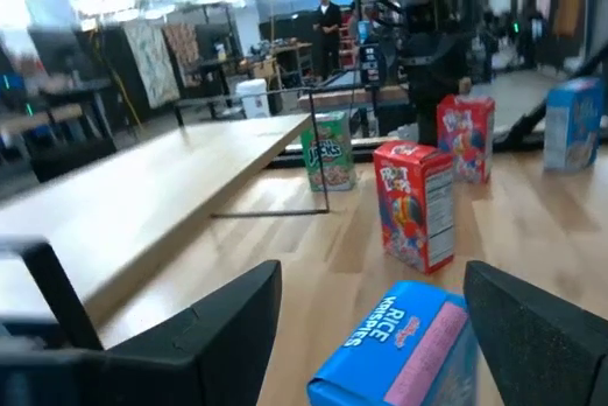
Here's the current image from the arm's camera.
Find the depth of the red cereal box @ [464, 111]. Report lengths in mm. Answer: That's 549 millimetres.
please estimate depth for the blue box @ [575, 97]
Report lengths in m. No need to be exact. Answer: It's about 0.53 metres away.
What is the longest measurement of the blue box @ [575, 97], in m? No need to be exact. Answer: Estimated 0.13 metres.
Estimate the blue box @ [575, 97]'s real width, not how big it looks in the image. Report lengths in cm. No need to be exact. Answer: About 8 centimetres across.
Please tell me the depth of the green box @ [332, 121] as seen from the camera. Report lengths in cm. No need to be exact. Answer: Close to 58 centimetres.
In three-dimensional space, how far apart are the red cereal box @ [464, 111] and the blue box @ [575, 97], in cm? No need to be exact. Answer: 15 centimetres or so.
